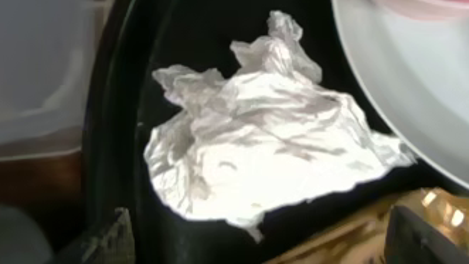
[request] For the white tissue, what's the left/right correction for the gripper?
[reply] Right by 0.2 cm
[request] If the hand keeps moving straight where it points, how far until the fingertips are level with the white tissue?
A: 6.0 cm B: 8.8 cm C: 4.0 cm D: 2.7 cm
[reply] A
